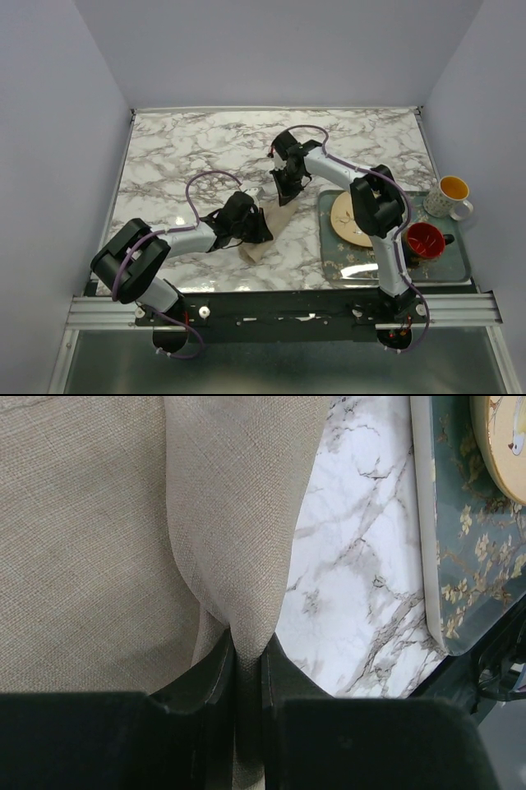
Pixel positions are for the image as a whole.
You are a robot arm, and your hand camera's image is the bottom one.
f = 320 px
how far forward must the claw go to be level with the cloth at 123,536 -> That'd be 0.017 meters.
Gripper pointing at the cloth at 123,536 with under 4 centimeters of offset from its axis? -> no
